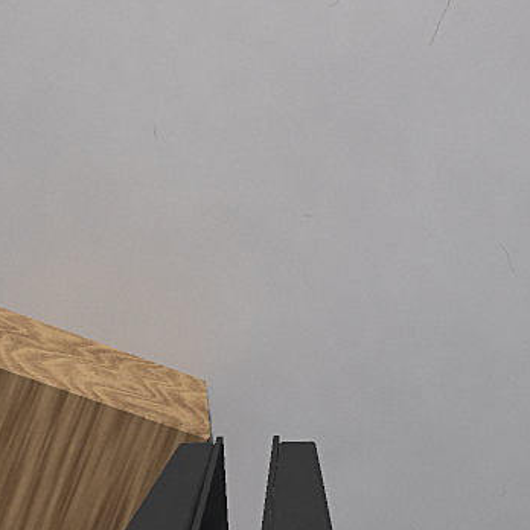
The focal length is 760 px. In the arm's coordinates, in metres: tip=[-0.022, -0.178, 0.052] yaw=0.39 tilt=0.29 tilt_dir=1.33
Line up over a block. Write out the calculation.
Block: at (52, 446)
Going straight down, the gripper lands at: (218, 342)
Error right in the image ≈ -0.036 m
Error up in the image ≈ -0.011 m
Image right, in the arm's axes = (cos(yaw), sin(yaw)) = (cos(0.39), sin(0.39)) = (0.925, 0.380)
Image up, in the arm's axes = (-sin(yaw), cos(yaw)) = (-0.380, 0.925)
Move = error right × image right + error up × image up = -0.036 × (0.925, 0.380) + (-0.011) × (-0.380, 0.925) = (-0.029, -0.024) m
New position = tip + move = (-0.022, -0.178) + (-0.029, -0.024) = (-0.051, -0.202) m
Distance to move = √((-0.029)² + (-0.024)²) = 0.038 m
Lined up before the move (within 0.02 m)? 0.038 ≥ 0.02, so no
